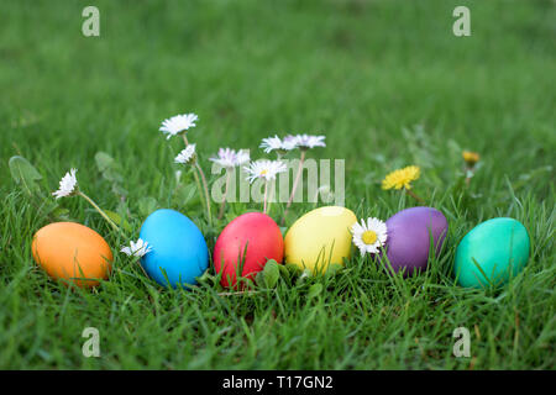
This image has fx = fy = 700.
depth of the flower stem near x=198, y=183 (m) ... 0.51
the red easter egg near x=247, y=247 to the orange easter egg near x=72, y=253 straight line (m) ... 0.11
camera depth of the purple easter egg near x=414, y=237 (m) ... 0.47
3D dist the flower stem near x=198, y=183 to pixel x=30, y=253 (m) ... 0.12
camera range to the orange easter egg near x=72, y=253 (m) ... 0.46
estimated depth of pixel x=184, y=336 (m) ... 0.44
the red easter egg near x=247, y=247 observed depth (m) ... 0.46
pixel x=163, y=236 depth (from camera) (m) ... 0.46
